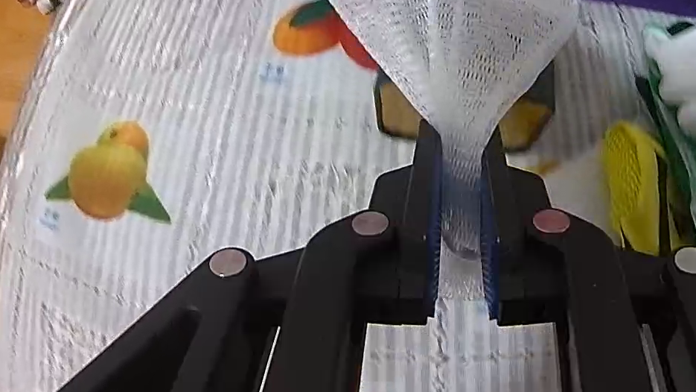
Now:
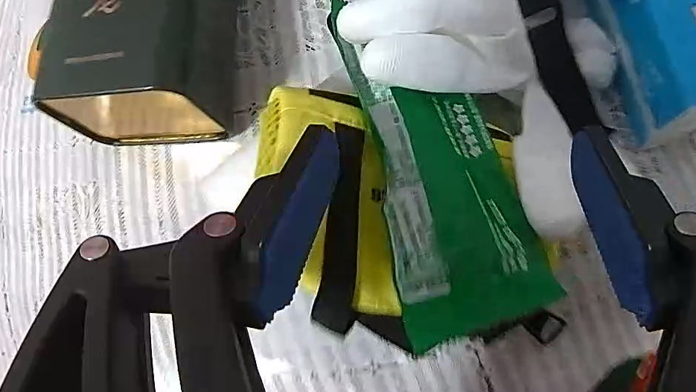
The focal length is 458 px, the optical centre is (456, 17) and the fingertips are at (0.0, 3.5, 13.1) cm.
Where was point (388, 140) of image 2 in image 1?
out of view
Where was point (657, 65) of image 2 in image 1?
out of view
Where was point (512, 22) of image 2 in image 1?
out of view
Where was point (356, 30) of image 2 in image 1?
[673, 97]
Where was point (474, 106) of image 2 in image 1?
out of view
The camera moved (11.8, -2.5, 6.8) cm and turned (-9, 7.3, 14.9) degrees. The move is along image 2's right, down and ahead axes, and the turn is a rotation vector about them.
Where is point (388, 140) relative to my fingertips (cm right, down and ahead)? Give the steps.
In image 1: out of view, so can't triangulate
Depth by eye ≈ 13.8 cm
Right of the camera = (x - centre x) × depth / focal length = (388 - 456) × 13.8 / 458 = -2.0 cm
Down from the camera = (y - centre y) × depth / focal length = (140 - 17) × 13.8 / 458 = 3.7 cm
Offset = (right, down, depth) - fingertips = (-2.0, 3.7, 13.8) - (0.0, 3.5, 13.1) = (-2.0, 0.2, 0.7) cm
Between the fingers? maybe
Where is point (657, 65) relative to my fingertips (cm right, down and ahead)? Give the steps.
In image 1: out of view, so can't triangulate
Depth by eye ≈ 16.3 cm
Right of the camera ≈ 7.7 cm
Down from the camera ≈ 1.8 cm
Offset = (right, down, depth) - fingertips = (7.7, 1.8, 16.3) - (0.0, 3.5, 13.1) = (7.7, -1.7, 3.2) cm
Between the fingers? no
